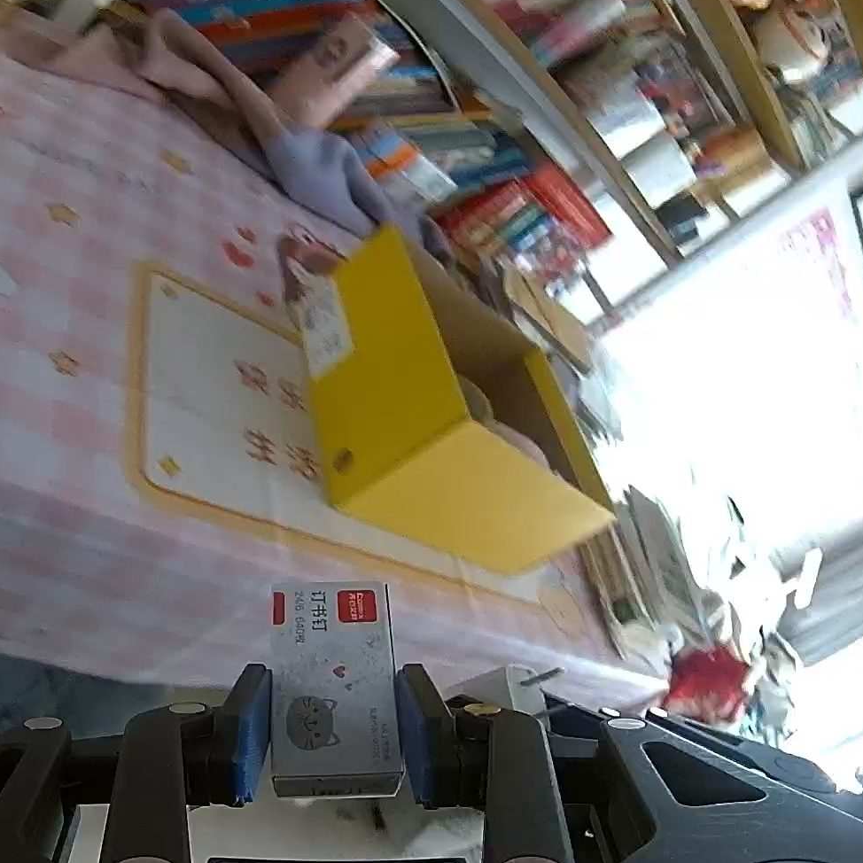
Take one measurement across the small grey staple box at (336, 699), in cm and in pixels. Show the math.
Real size ≈ 4.4 cm
Edge pixels: (335, 583), (338, 798)
Size in the image = √((338 - 335)² + (798 - 583)²) = 215 px
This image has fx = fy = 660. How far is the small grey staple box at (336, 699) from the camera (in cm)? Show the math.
Depth = focal length × real size / size in the image = 660 × 4.4 / 215 = 13.5 cm
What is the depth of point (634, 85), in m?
0.69
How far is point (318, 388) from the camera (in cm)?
50.2
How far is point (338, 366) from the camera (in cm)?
49.0
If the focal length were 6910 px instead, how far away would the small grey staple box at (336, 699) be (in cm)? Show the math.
Depth = focal length × real size / size in the image = 6910 × 4.4 / 215 = 141.4 cm
